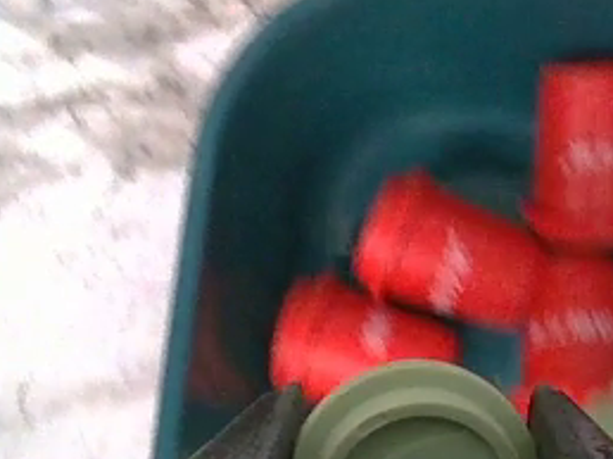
The surface at (595,436) closer than the surface at (476,184)? Reply YES or NO. YES
Give the 3D distance separating the surface at (148,362) and the surface at (369,355). Measure in millimetres. Say it as you would aloud. Seventy-nine millimetres
What is the depth separation between the surface at (177,448) and the surface at (490,215), the farther of the two in millimetres? Say it as you would aloud. Thirty-seven millimetres
Depth estimate for the surface at (369,355), please. Measure in millimetres. Say it as you would aloud. Two hundred thirty-one millimetres
The surface at (243,284) is how far from the camera in millimetres? Say it as you would aloud. Two hundred thirty-two millimetres
